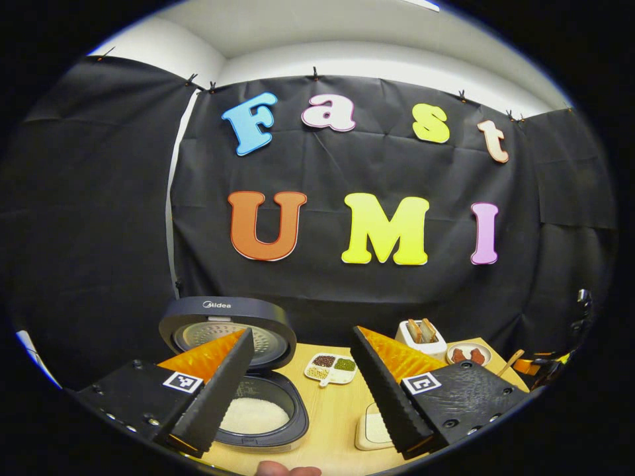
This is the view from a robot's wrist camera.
- What distance separates the point at <210, 327> from the camera (m)?
- Depth: 0.253 m.
- What distance separates the point at <335, 131> from the camera (m)?
- Depth: 0.758 m.
- What distance separates the point at <328, 181> from the camera (m)?
- Depth: 0.775 m.
- What distance separates the point at <470, 348> from the camera (m)?
- Depth: 0.513 m.
- What distance separates the point at <167, 162> from the camera (m)?
- Depth: 0.693 m.
- What distance separates the point at <307, 267> from the camera (m)?
- Depth: 0.762 m.
